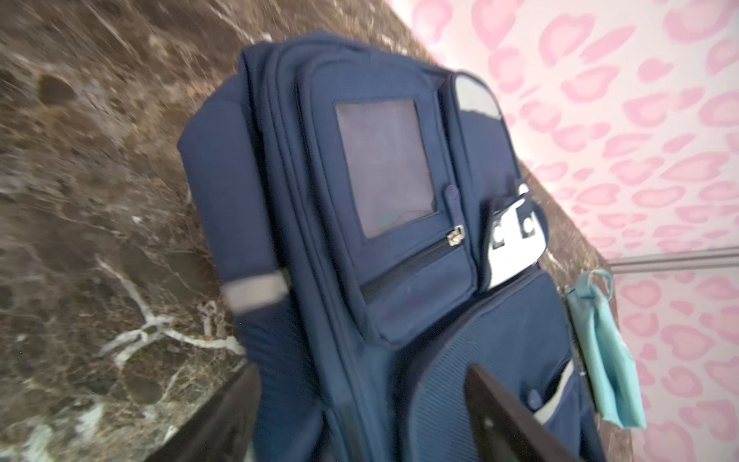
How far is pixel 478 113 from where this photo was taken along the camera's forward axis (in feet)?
0.862

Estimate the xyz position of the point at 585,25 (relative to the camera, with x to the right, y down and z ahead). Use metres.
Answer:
(0.300, -0.254, 0.343)

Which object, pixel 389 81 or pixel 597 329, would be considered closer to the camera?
pixel 389 81

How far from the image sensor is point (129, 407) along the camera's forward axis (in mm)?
142

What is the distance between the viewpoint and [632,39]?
0.341 meters

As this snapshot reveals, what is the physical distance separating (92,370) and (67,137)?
0.124 m

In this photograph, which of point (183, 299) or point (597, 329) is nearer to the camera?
point (183, 299)

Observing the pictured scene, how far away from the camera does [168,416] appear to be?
0.150 meters

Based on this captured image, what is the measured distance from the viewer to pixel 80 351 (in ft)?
0.446

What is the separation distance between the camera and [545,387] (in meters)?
0.253

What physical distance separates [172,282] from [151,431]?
77 millimetres

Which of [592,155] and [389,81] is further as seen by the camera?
[592,155]

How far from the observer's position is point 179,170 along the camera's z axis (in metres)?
0.178

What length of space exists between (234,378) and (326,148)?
10.9 centimetres

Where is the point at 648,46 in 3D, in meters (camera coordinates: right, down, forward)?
(0.382, -0.227, 0.342)

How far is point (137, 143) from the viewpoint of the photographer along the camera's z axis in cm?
16.7

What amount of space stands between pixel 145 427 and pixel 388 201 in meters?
0.187

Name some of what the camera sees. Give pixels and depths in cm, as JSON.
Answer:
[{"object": "light blue striped pouch", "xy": [603, 351], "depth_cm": 43.9}]
